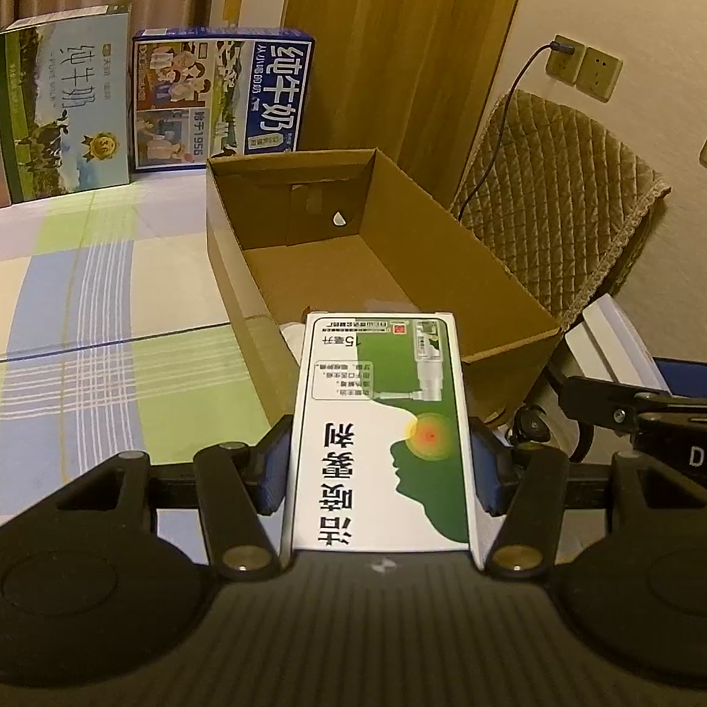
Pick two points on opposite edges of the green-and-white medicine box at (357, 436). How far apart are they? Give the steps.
True size ~ 5.0 cm
Edges: (293, 434), (470, 440)
Size in pixels = sqrt((470 - 293)**2 + (440 - 434)**2) = 177 px
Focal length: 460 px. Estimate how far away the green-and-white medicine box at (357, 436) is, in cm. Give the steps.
Depth = focal length * true size / size in pixels = 460 * 5.0 / 177 = 13.0 cm
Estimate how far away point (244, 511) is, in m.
0.073
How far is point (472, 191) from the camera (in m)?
0.954
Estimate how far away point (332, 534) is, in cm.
10.2
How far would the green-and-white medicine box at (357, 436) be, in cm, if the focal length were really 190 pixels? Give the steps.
Depth = focal length * true size / size in pixels = 190 * 5.0 / 177 = 5.4 cm
